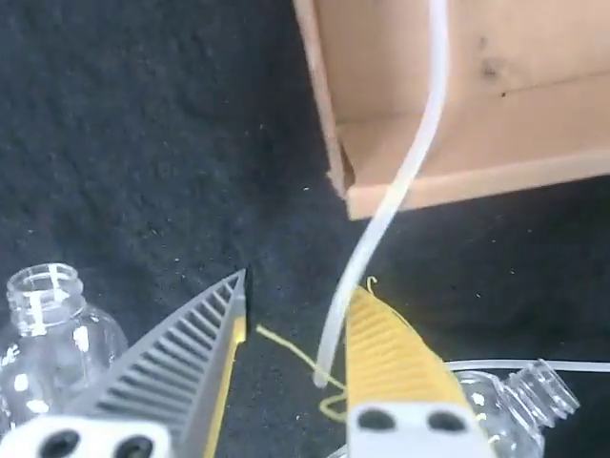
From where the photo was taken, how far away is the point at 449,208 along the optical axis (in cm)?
14.1

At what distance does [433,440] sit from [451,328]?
9.4 cm

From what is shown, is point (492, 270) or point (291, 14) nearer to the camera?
point (291, 14)

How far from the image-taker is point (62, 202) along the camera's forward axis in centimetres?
14.2

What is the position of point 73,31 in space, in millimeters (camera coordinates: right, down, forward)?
(-62, -54, 122)

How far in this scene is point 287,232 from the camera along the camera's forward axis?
0.475 feet

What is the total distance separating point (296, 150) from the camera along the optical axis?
134 mm

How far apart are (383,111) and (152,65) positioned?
6.9 centimetres

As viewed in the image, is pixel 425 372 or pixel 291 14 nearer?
pixel 425 372

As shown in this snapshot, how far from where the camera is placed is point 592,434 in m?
0.179

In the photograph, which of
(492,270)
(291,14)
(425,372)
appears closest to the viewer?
(425,372)

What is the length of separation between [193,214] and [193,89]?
4.0cm

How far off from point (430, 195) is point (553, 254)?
3.41 inches

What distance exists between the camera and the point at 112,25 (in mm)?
122

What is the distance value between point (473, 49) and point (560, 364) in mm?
121

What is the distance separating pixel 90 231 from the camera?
0.146m

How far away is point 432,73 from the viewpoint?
0.408 ft

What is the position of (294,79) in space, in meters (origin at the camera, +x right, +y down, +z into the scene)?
(0.000, -0.042, 0.126)

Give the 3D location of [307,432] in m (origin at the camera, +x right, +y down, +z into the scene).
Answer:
(0.005, 0.087, 0.180)

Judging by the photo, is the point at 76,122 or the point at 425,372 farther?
the point at 76,122

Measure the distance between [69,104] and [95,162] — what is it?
1.8 cm

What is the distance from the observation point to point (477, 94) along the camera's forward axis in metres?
0.126

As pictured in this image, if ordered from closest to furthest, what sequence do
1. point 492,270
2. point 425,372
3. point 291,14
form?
point 425,372 → point 291,14 → point 492,270
